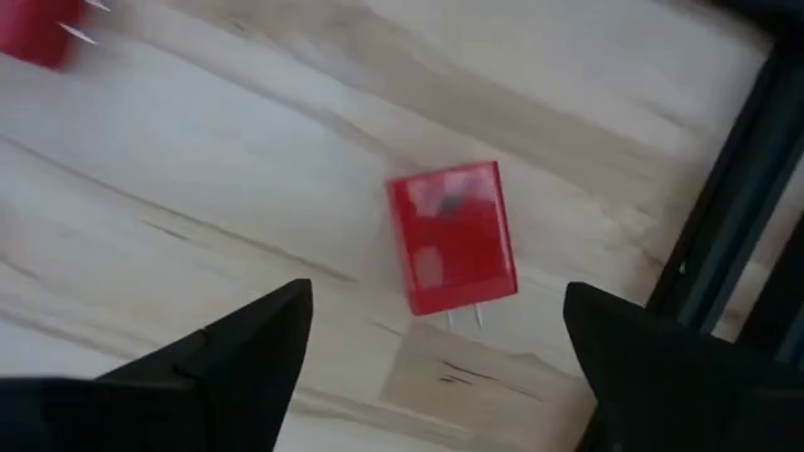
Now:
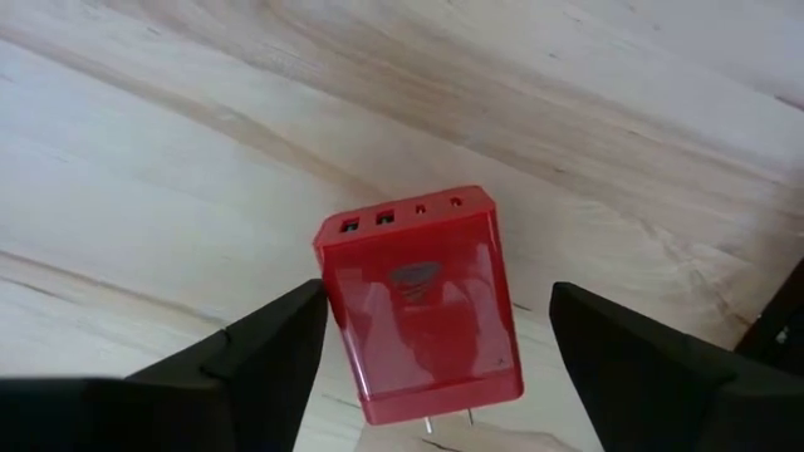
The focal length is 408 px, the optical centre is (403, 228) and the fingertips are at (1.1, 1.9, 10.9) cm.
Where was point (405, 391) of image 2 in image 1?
[438, 287]
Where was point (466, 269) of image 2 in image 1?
[481, 193]
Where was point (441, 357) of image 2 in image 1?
[466, 261]
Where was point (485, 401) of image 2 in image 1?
[492, 296]
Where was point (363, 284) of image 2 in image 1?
[414, 207]
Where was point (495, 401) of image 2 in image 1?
[498, 296]
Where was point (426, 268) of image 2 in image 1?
[456, 193]
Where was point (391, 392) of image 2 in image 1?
[429, 288]
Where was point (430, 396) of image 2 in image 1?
[455, 291]
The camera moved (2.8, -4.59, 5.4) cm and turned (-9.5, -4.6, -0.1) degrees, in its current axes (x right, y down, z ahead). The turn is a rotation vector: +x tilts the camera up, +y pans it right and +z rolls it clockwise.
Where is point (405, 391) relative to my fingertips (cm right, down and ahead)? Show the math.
In image 1: (438, 287)
Lens distortion: small
Without the rotation = (438, 287) rotated by (9.5, 4.6, 0.1) degrees = (471, 219)
Disparity in y = 219 - 391 = -172 px
Pixels from centre = 219 - 228 = -9 px
Depth = (focal length × move down - pixels from centre × move ahead) / disparity = (408 × (-4.59) - (-9) × 5.4) / (-172) = (-1872.72 - (-48.6)) / (-172) = -1824.12 / (-172) = 10.6 cm
Right of the camera = (x - centre x) × depth / focal length = (405 - 403) × 10.6 / 408 = 0.1 cm
Down from the camera = (y - centre y) × depth / focal length = (391 - 228) × 10.6 / 408 = 4.2 cm
From the fingertips = (right, down, depth) - fingertips = (0.1, 4.2, 10.6) - (1.1, 1.9, 10.9) = (-1.0, 2.3, -0.3) cm
Would closing now pinch that exact spot? no
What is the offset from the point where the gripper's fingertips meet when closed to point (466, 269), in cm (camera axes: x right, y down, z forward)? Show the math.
In image 1: (481, 193)
Lens distortion: small
Without the rotation = (481, 193) rotated by (9.5, 4.6, 0.1) degrees = (519, 122)
Disparity in y = 122 - 269 = -147 px
Pixels from centre = 122 - 228 = -106 px
Depth = (focal length × move down - pixels from centre × move ahead) / disparity = (408 × (-4.59) - (-106) × 5.4) / (-147) = (-1872.72 - (-572.4)) / (-147) = -1300.32 / (-147) = 8.8 cm
Right of the camera = (x - centre x) × depth / focal length = (466 - 403) × 8.8 / 408 = 1.4 cm
Down from the camera = (y - centre y) × depth / focal length = (269 - 228) × 8.8 / 408 = 0.9 cm
From the fingertips = (right, down, depth) - fingertips = (1.4, 0.9, 8.8) - (1.1, 1.9, 10.9) = (0.3, -1.0, -2.1) cm
Would closing now pinch that exact spot? maybe
